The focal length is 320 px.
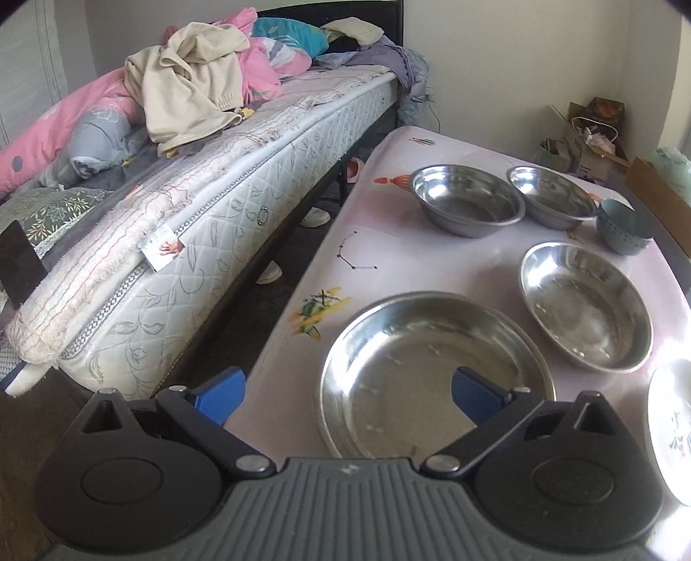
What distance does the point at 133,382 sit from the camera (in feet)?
1.411

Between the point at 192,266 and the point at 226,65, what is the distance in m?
0.649

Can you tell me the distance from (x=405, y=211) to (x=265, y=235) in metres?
0.404

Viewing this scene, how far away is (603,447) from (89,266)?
475mm

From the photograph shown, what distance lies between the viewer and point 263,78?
0.840 meters

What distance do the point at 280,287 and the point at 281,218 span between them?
0.291 m

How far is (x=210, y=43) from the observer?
0.639m

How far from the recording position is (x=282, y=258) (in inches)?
43.86

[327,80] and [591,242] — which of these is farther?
[327,80]

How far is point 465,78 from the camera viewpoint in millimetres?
1486

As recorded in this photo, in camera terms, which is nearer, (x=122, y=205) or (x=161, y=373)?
(x=122, y=205)

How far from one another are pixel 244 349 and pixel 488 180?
2.443 feet

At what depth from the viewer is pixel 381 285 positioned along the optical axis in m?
0.356

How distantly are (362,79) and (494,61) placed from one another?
0.975m

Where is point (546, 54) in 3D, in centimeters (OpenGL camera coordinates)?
(112.0, 135.0, -116.5)

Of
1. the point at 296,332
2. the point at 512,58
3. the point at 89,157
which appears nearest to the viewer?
the point at 296,332

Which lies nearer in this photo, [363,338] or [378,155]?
[363,338]

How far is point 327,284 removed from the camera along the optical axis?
0.358 metres

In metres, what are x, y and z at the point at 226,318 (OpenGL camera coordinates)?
(-0.255, -0.052, -0.639)

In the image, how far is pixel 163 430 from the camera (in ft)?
0.261

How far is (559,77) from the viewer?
1223mm

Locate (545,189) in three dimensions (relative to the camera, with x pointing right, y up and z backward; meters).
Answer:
(0.347, 0.183, -0.468)

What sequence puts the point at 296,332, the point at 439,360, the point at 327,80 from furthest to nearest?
1. the point at 327,80
2. the point at 296,332
3. the point at 439,360
